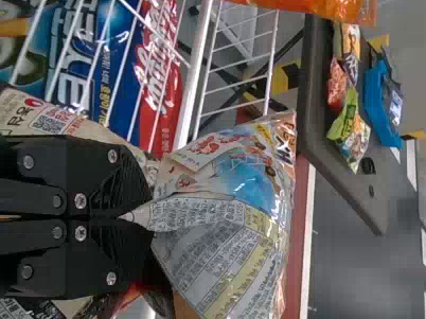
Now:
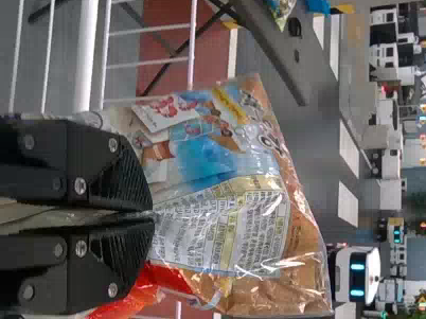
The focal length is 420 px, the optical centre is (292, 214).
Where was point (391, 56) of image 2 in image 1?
out of view
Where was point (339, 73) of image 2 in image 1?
[417, 184]
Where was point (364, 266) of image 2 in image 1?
out of view
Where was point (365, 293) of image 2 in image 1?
out of view
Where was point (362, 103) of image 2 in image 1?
out of view
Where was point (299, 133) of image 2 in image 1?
[379, 246]
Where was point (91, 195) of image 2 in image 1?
on the gripper
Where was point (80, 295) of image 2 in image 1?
on the gripper
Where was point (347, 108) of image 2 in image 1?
out of view
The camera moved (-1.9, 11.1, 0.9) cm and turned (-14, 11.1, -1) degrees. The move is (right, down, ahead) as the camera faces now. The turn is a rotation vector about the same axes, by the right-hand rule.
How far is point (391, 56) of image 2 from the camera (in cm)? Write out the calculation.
In image 1: out of view, so can't triangulate
Estimated depth ≈ 796.8 cm
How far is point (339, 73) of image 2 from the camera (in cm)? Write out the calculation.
In image 1: (417, 184)
Lens distortion: small
Without the rotation = (417, 184) rotated by (14, -11.1, 1) degrees = (337, 81)
Shift in y = 81 - 73 = 8 px, too small to triangulate
Estimated depth ≈ 565.7 cm
